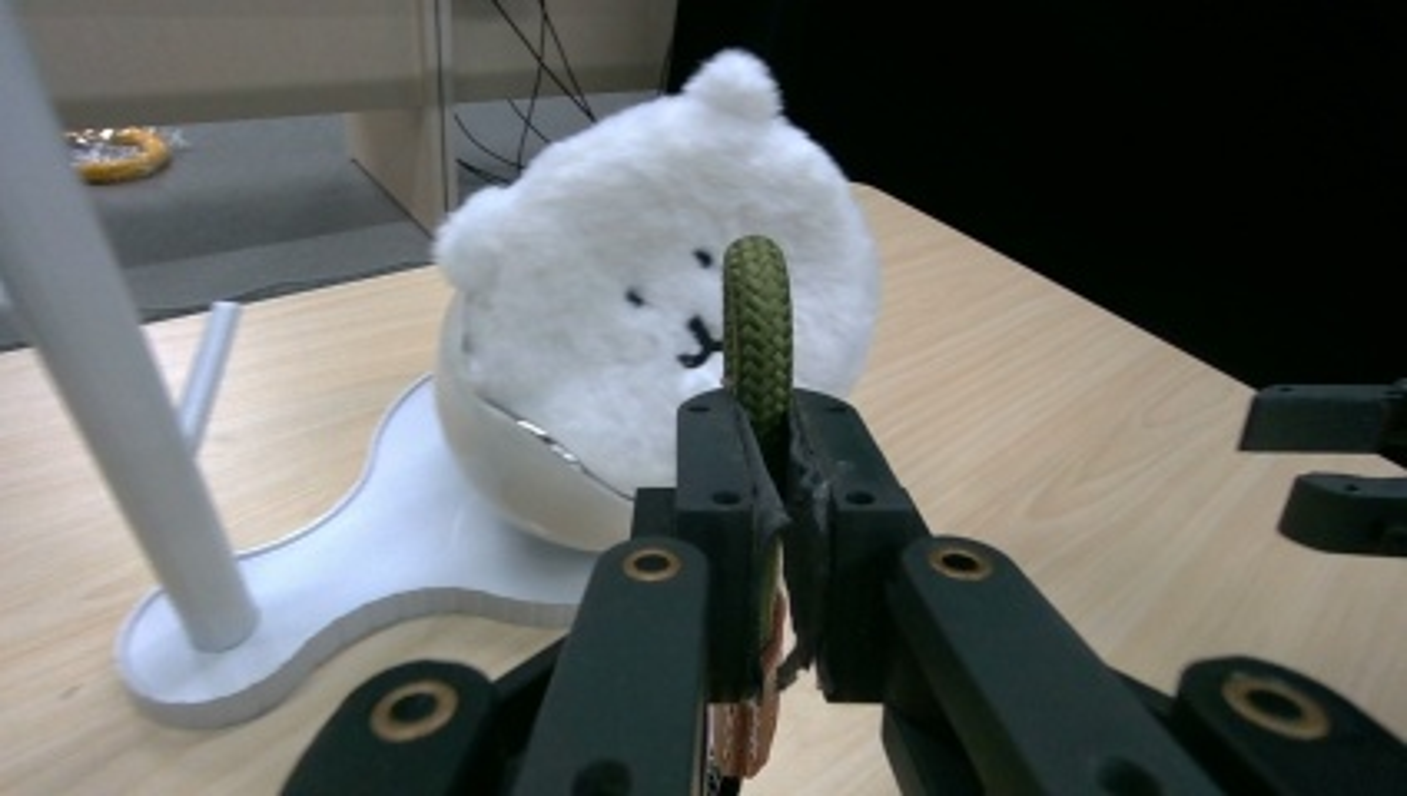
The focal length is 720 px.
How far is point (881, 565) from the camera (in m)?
0.078
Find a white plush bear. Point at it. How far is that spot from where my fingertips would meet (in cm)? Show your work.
Where the fingertips would meet: pixel (764, 446), depth ≈ 11.4 cm
White plush bear: pixel (579, 253), depth ≈ 22.6 cm
Forward = object depth - fingertip depth = 22.6 - 11.4 = 11.2 cm
Right of the fingertips ≈ -4.9 cm
Down from the fingertips ≈ -5.3 cm
Distance = √(forward² + right² + down²) = √(11.2² + (-4.9)² + (-5.3)²) = 13.3 cm
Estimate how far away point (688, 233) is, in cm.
23.8
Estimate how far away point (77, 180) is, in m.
0.146
